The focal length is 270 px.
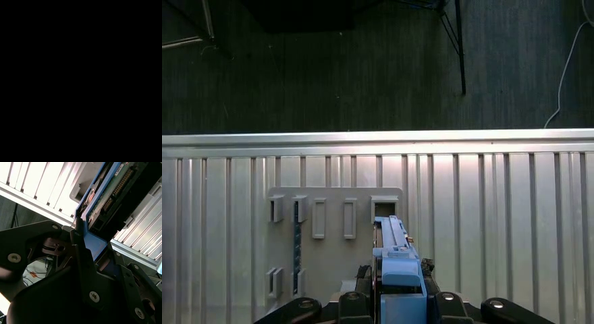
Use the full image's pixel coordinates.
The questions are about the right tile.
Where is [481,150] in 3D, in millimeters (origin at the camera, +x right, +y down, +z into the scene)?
(162, -23, 416)

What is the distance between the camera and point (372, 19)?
1.267 m

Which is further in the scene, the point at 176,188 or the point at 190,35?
the point at 190,35

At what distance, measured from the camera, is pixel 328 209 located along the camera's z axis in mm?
406

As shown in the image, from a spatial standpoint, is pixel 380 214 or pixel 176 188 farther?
pixel 176 188

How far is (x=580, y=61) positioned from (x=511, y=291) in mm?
1336

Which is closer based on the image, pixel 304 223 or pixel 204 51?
pixel 304 223

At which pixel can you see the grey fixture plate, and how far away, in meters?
(335, 196), 0.407 meters

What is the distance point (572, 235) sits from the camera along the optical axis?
0.408 meters

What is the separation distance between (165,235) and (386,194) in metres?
0.354

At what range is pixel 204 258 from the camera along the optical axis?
1.360ft

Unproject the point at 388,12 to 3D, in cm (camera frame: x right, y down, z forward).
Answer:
(5.0, -73.1, 126.9)

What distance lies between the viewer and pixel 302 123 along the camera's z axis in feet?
4.076

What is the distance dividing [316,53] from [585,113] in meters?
1.304

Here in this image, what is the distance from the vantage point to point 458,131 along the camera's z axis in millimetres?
417

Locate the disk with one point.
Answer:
[392,243]

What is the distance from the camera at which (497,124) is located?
1.243m

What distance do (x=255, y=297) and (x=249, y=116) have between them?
40.53 inches

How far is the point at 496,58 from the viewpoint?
4.139 feet
